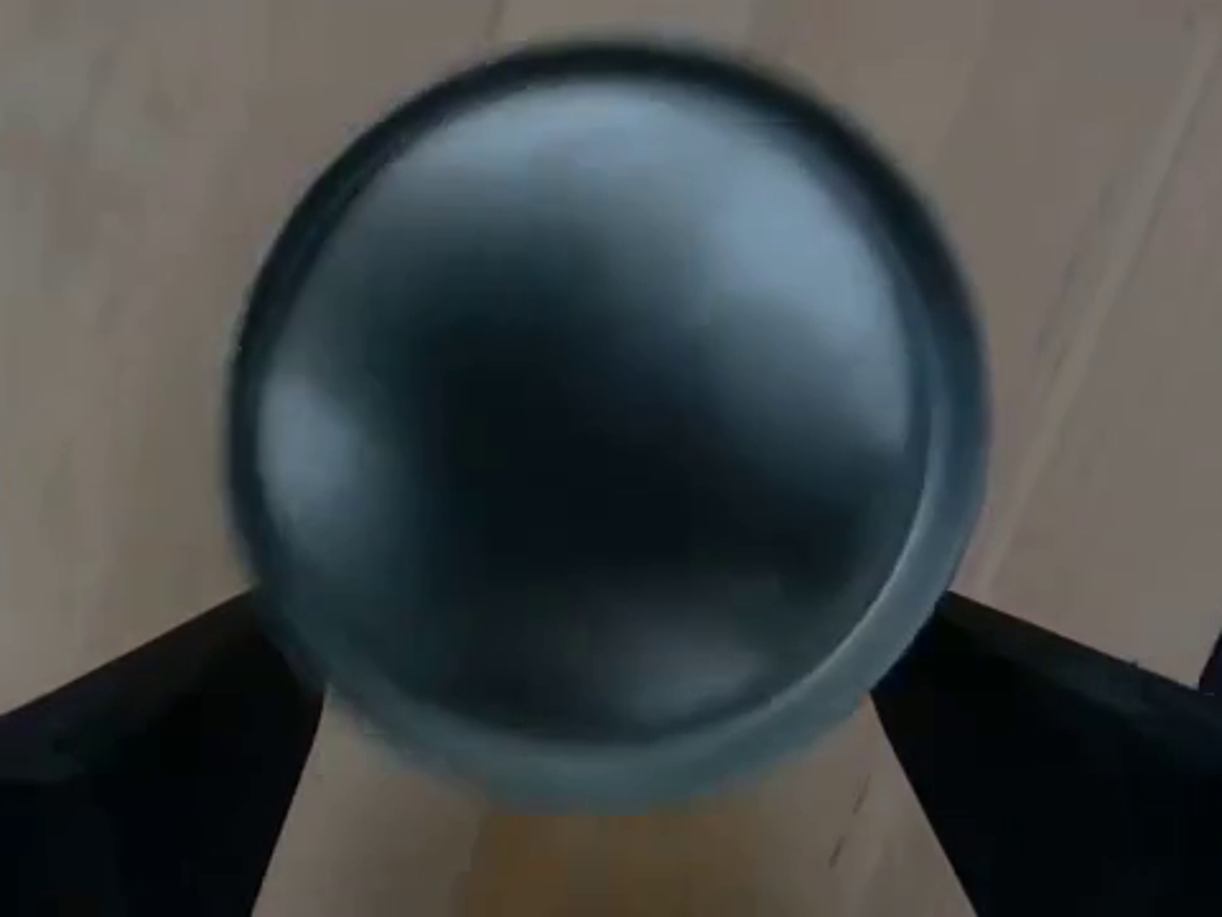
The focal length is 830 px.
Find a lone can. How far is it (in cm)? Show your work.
Position in the image: (602, 447)
Opposite edges: (367, 723), (843, 122)
Apparent span = sqrt((843 - 367)^2 + (723 - 122)^2) = 767 px
Real span: about 7.0 cm
Depth = focal length * real span / apparent span = 830 * 7.0 / 767 = 7.6 cm
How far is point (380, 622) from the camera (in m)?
0.08
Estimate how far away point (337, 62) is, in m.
0.16
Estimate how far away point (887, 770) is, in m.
0.20
